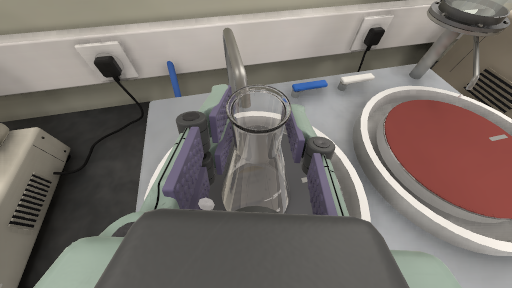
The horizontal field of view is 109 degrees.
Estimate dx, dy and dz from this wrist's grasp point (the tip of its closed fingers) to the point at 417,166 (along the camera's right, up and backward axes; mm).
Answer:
(217, -44, -117)

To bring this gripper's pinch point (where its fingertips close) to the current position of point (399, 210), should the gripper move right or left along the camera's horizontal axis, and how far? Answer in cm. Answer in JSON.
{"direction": "right", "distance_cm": 18.5}

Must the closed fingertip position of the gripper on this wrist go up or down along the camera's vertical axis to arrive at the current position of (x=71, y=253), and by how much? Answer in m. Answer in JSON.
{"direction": "down", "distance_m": 0.036}

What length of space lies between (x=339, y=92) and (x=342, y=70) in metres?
0.34

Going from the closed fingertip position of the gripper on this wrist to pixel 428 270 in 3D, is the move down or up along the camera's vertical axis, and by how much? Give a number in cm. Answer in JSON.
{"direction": "down", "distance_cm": 3.9}

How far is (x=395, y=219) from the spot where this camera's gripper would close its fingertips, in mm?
235

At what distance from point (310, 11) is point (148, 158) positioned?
18.79 inches

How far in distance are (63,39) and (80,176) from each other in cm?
28.8

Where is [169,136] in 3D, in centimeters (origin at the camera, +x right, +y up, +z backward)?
(-14.4, 1.2, -30.5)

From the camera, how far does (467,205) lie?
220 mm

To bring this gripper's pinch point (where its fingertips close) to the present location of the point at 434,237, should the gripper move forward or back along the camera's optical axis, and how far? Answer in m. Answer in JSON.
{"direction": "forward", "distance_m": 0.094}

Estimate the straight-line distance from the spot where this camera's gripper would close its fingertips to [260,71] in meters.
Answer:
0.48

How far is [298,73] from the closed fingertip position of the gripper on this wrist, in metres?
0.54

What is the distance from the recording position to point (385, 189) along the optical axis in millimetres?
244

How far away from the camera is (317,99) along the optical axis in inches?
14.12

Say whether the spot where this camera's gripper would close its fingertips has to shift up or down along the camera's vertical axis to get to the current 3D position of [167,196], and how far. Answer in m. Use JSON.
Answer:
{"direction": "down", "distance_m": 0.030}

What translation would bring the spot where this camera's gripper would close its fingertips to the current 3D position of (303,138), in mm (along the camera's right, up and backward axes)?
(25, -11, 28)

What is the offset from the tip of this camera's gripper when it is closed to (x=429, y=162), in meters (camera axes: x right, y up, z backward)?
(0.236, -0.039, -0.120)

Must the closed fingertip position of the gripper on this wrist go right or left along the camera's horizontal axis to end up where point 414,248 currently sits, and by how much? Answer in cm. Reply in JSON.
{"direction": "right", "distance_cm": 18.7}

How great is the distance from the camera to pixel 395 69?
0.42 m
